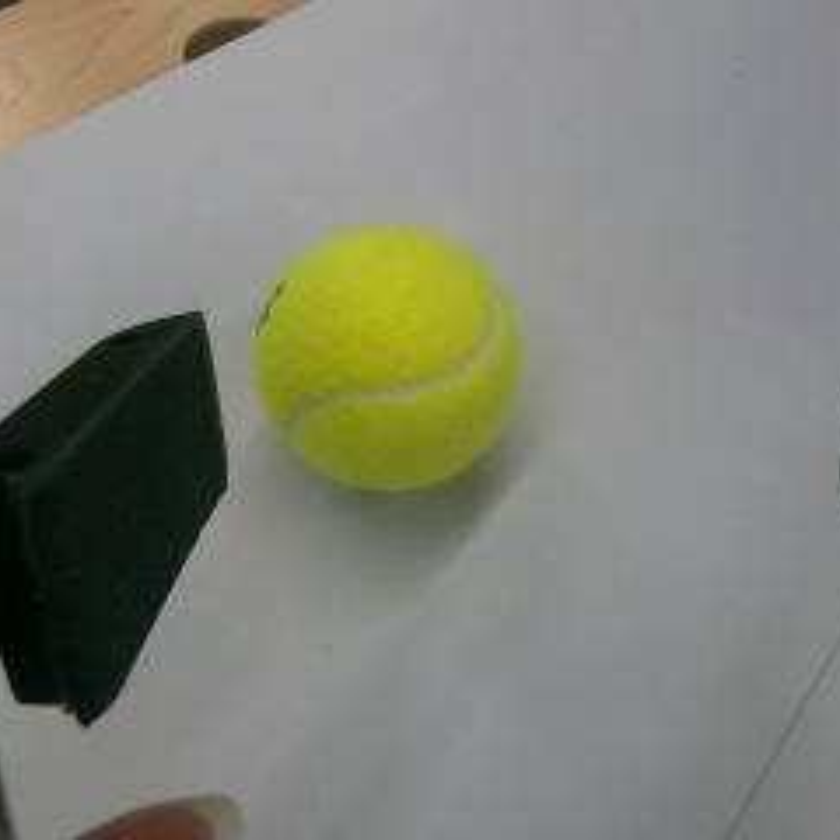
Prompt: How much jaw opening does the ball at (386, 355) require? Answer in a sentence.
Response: My estimate is 2.5 in.

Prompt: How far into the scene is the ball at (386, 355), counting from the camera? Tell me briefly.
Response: Somewhere near 6.4 in.

